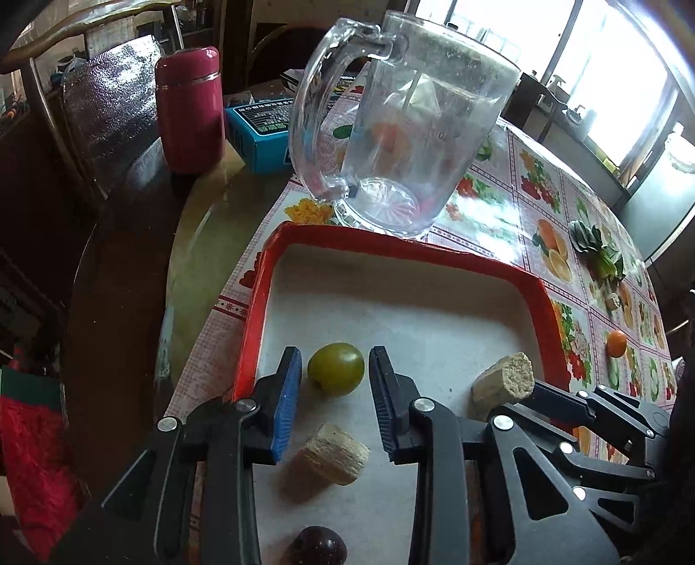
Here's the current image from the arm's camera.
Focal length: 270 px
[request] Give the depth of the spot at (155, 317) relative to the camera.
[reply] The spot at (155, 317) appears at a camera distance of 15.9cm.
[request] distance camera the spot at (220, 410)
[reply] The camera sees the spot at (220, 410) at a depth of 7.7cm.
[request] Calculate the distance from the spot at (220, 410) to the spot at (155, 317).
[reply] Between the spot at (220, 410) and the spot at (155, 317), the distance is 12.2cm.
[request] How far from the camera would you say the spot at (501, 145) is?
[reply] From the viewpoint of this photo, the spot at (501, 145) is 27.8cm away.
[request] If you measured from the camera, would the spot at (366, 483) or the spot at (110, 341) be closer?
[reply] Comparing the spot at (366, 483) with the spot at (110, 341), the nearer to the camera is the spot at (366, 483).
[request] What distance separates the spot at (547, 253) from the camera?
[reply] The camera depth at the spot at (547, 253) is 23.5cm.
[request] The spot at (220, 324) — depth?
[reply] From the viewpoint of this photo, the spot at (220, 324) is 13.9cm away.
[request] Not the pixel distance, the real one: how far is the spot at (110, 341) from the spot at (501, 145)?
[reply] The actual distance between the spot at (110, 341) and the spot at (501, 145) is close to 47.8cm.
